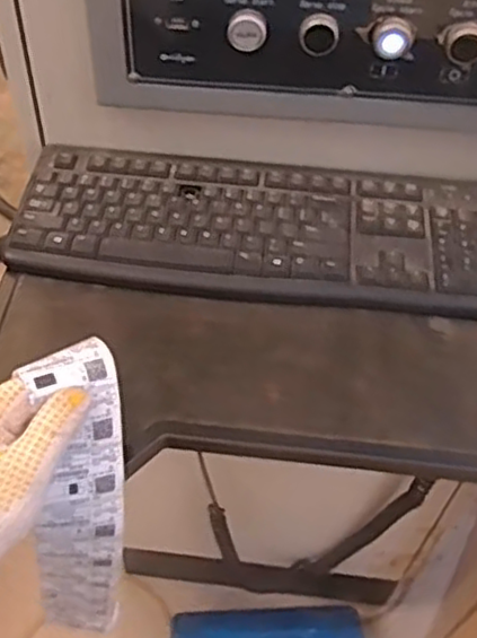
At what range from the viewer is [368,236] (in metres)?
0.647

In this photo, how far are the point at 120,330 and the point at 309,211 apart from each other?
0.200 meters

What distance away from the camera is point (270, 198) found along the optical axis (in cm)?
66.9

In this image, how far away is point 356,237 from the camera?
64.4cm

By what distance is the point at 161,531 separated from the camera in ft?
5.057

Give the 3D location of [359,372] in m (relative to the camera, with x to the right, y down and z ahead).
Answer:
(0.091, 0.040, 0.582)

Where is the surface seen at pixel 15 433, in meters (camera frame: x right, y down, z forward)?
(-0.137, 0.069, 0.455)

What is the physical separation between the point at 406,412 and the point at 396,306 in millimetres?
97

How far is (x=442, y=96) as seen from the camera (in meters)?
0.618

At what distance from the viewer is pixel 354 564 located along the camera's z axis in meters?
1.443

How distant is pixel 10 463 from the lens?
0.444 m

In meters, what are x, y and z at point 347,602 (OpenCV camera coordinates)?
(0.214, 0.559, 1.526)

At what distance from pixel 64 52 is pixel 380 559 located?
1111mm

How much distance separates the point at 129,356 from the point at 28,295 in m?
0.110

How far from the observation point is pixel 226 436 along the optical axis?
542 mm

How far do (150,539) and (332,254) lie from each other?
42.37 inches

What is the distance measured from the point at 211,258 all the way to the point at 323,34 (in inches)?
7.71

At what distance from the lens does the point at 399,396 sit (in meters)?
0.573
